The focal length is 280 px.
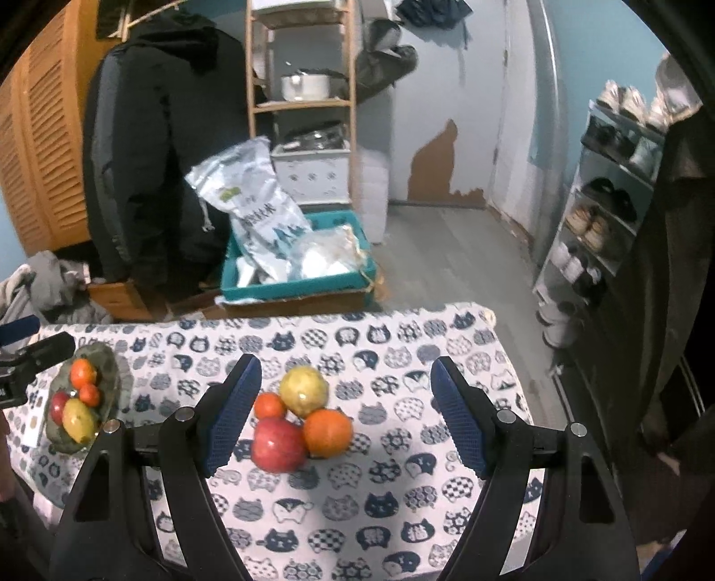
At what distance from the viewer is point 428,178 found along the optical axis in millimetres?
1563

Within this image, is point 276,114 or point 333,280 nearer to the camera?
point 333,280

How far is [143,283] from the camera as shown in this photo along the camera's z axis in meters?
0.617

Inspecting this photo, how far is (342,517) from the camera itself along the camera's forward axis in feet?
0.784

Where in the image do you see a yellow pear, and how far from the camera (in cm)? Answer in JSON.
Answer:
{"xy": [304, 391], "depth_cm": 32.2}

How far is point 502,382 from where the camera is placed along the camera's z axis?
1.138 feet

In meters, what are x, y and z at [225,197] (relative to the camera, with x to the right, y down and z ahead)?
(-0.260, -0.199, 0.535)

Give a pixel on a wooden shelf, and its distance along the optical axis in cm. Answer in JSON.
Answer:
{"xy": [304, 104], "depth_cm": 63.7}

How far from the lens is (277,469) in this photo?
256 millimetres

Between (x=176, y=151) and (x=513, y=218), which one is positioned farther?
(x=513, y=218)

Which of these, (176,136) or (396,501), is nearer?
(396,501)

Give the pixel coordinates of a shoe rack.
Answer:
(612,187)

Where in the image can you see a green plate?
[112,371]

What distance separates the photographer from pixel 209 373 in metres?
0.389

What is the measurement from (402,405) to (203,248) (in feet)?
2.093

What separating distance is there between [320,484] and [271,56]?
119.7cm

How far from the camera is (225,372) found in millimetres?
396

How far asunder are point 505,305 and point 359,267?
2.504ft

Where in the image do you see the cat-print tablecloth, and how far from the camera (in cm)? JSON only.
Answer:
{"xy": [358, 505], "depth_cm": 25.3}

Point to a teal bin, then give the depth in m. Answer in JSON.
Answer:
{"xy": [295, 286], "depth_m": 0.582}

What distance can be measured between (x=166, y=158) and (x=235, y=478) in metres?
0.668

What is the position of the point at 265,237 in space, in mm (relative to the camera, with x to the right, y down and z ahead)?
(-183, -119, 602)

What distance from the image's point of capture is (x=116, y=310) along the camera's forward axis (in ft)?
2.786
